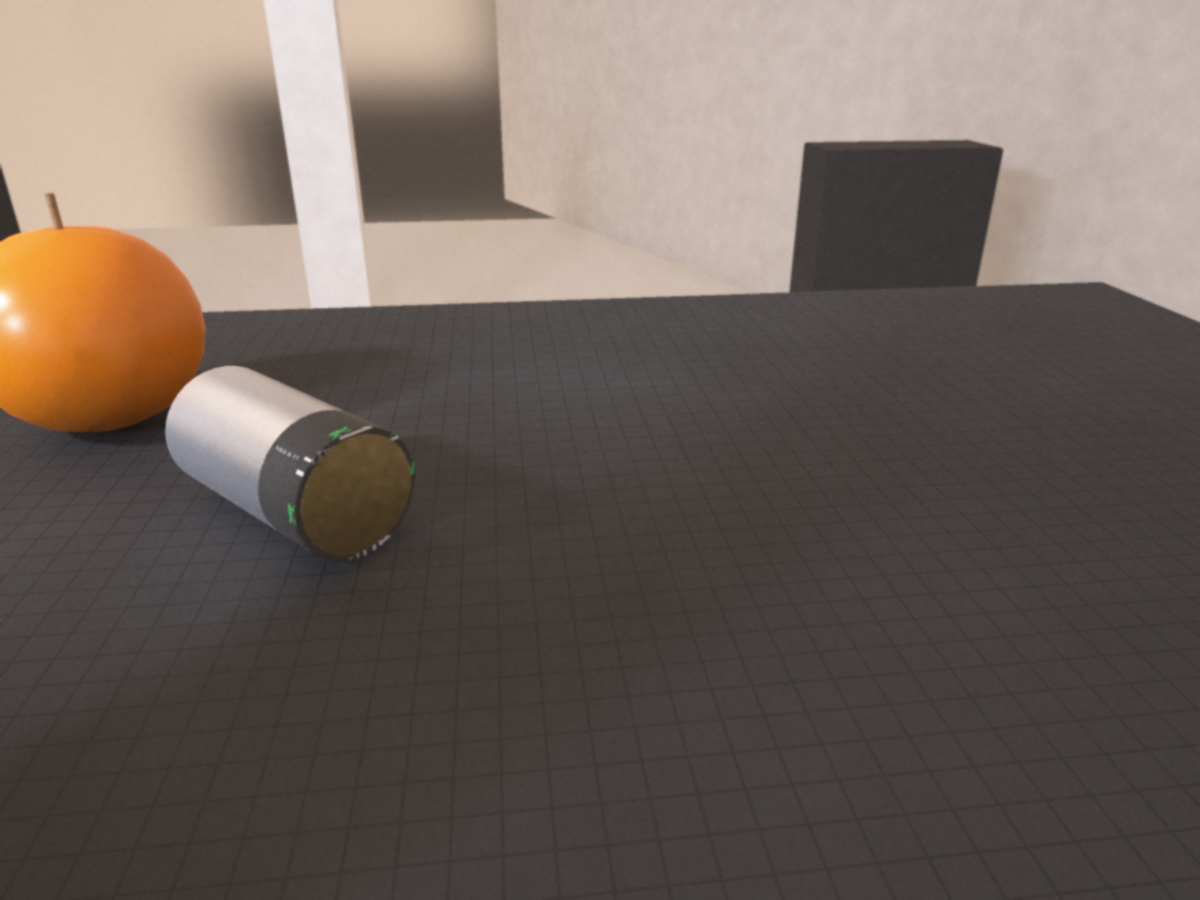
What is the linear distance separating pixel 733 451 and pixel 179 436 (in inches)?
5.99

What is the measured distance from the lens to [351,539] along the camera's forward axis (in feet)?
0.658

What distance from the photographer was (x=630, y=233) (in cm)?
385.0

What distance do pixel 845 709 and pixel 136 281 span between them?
8.70 inches

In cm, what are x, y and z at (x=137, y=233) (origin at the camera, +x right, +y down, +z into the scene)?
(-222.8, -104.3, 411.2)

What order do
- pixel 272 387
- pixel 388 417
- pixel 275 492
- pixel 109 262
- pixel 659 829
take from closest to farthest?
pixel 659 829, pixel 275 492, pixel 272 387, pixel 109 262, pixel 388 417

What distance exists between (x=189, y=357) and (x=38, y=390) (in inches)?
1.61

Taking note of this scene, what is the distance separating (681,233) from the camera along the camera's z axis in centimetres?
350.8

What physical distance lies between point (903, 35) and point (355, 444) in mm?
2632

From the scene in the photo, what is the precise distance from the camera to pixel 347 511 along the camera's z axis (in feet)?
0.647

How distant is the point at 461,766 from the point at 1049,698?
11.0cm

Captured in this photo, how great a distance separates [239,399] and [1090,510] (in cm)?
22.0

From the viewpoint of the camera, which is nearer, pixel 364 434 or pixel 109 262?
pixel 364 434

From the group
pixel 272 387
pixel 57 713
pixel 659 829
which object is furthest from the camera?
pixel 272 387

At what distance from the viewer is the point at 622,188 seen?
3.825m

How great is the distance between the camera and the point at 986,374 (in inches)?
12.35

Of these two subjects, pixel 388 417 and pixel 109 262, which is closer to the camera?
pixel 109 262

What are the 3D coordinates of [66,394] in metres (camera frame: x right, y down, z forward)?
(-0.150, -0.016, 0.240)

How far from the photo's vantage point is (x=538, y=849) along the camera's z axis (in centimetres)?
13.2

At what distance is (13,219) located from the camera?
1.509 m

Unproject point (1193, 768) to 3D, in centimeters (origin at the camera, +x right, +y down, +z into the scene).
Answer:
(10.2, 5.5, 14.7)

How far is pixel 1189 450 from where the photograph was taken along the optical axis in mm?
257

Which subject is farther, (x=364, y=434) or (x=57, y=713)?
(x=364, y=434)
